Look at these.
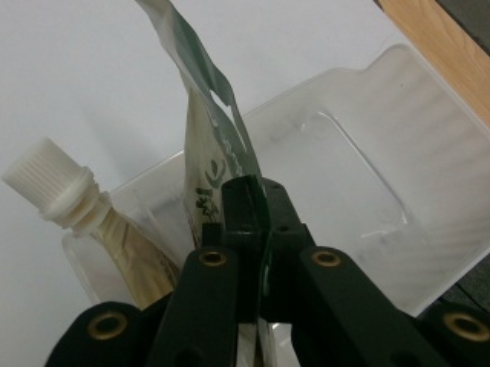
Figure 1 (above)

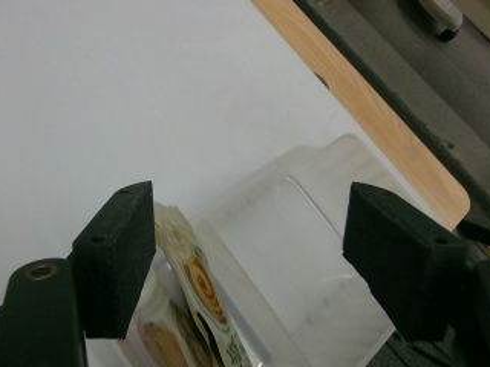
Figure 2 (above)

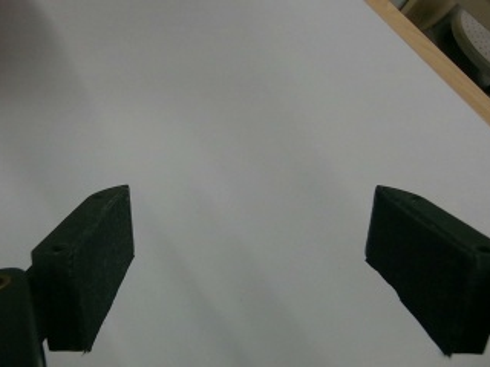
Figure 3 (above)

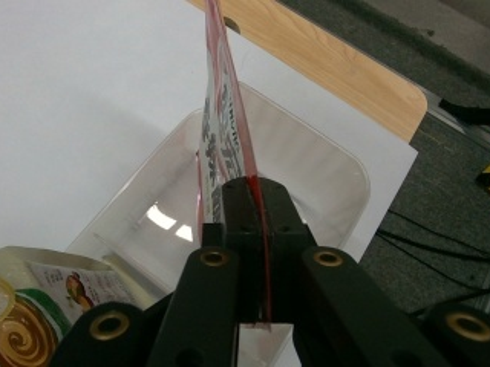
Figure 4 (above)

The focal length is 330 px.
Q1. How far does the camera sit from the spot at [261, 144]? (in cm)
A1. 27.5 cm

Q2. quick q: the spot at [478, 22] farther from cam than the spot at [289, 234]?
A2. yes

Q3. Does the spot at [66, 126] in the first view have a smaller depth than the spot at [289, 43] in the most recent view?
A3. yes

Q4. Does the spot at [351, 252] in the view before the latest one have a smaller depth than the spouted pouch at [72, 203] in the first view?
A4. no

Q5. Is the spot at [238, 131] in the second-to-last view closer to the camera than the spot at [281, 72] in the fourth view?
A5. yes

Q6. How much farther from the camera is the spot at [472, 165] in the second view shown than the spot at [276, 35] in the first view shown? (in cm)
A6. 104.4 cm

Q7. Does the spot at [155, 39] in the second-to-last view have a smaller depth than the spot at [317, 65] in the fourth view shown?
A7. yes

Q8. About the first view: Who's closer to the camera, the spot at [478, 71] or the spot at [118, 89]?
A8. the spot at [118, 89]

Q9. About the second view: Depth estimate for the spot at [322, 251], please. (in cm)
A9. 33.0 cm

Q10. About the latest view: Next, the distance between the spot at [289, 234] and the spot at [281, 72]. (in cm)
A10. 30.6 cm

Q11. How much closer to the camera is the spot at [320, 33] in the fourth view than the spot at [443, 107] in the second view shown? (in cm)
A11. 103.8 cm

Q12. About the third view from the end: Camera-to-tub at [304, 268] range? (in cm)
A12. 31.8 cm

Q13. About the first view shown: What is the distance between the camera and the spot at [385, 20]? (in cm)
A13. 34.3 cm

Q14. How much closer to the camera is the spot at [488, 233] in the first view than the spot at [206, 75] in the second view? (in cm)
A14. 17.0 cm

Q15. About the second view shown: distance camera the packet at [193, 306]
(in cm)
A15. 12.8 cm

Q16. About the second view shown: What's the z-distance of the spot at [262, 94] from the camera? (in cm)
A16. 38.6 cm

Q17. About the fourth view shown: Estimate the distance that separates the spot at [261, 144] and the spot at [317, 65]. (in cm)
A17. 17.1 cm

